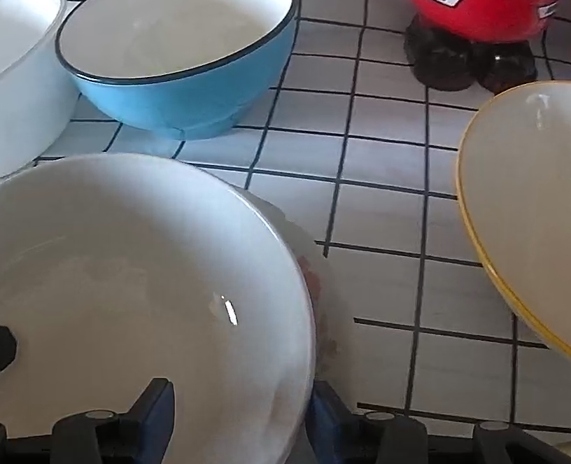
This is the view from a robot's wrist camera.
(1) Distance, the blue bowl @ column 181, row 42 to the plain white plate @ column 104, row 273? In cm, please.
Solution: 19.7
(2) Is the blue bowl @ column 181, row 42 nearer the camera than the plain white plate @ column 104, row 273, or is it the reverse?
Solution: plain white plate
(3) How far into the scene is the spot at pixel column 22, row 21, counting from the camera? In cm, please.
Solution: 31.8
